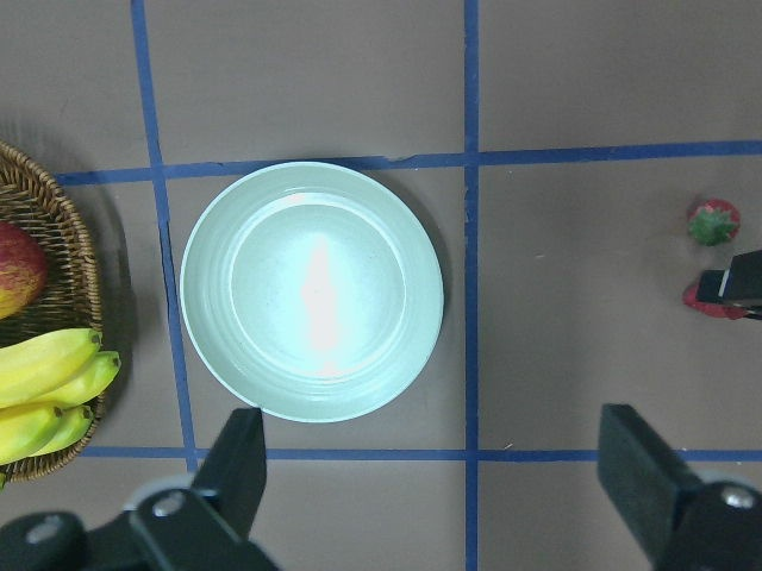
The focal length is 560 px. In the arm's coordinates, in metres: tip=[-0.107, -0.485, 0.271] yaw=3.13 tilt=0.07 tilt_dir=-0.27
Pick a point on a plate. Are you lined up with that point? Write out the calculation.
Plate: pixel (311, 276)
Spot straight below the gripper: (436, 273)
Offset right in the picture: about -0.096 m
Offset up in the picture: about -0.006 m
Picture right, in the arm's axes = (cos(yaw), sin(yaw)) = (cos(3.13), sin(3.13)) = (-1.000, 0.012)
Picture up, in the arm's axes = (-sin(yaw), cos(yaw)) = (-0.012, -1.000)
Move = offset right * picture right + offset up * picture up = -0.096 * (-1.000, 0.012) + (-0.006) * (-0.012, -1.000) = (0.096, 0.005) m
New position = tip + move = (-0.107, -0.485) + (0.096, 0.005) = (-0.011, -0.480) m
Length of the move = sqrt(0.096^2 + 0.005^2) = 0.096 m
Lined up (within 0.02 m)? 0.096 >= 0.02, so no
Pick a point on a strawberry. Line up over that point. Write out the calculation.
Strawberry: pixel (716, 219)
Spot straight below the gripper: (436, 273)
Offset right in the picture: about 0.189 m
Offset up in the picture: about 0.038 m
Picture right, in the arm's axes = (cos(yaw), sin(yaw)) = (cos(3.13), sin(3.13)) = (-1.000, 0.012)
Picture up, in the arm's axes = (-sin(yaw), cos(yaw)) = (-0.012, -1.000)
Move = offset right * picture right + offset up * picture up = 0.189 * (-1.000, 0.012) + 0.038 * (-0.012, -1.000) = (-0.189, -0.036) m
New position = tip + move = (-0.107, -0.485) + (-0.189, -0.036) = (-0.296, -0.521) m
Length of the move = sqrt((-0.189)^2 + (-0.036)^2) = 0.192 m
Lined up before the move (within 0.02 m)? 0.192 >= 0.02, so no
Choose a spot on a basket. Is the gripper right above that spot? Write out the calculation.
Basket: pixel (36, 205)
Spot straight below the gripper: (436, 273)
Offset right in the picture: about -0.311 m
Offset up in the picture: about 0.050 m
Picture right, in the arm's axes = (cos(yaw), sin(yaw)) = (cos(3.13), sin(3.13)) = (-1.000, 0.012)
Picture up, in the arm's axes = (-sin(yaw), cos(yaw)) = (-0.012, -1.000)
Move = offset right * picture right + offset up * picture up = -0.311 * (-1.000, 0.012) + 0.050 * (-0.012, -1.000) = (0.310, -0.054) m
New position = tip + move = (-0.107, -0.485) + (0.310, -0.054) = (0.203, -0.539) m
Length of the move = sqrt(0.310^2 + (-0.054)^2) = 0.315 m
Lined up (within 0.02 m)? 0.315 >= 0.02, so no
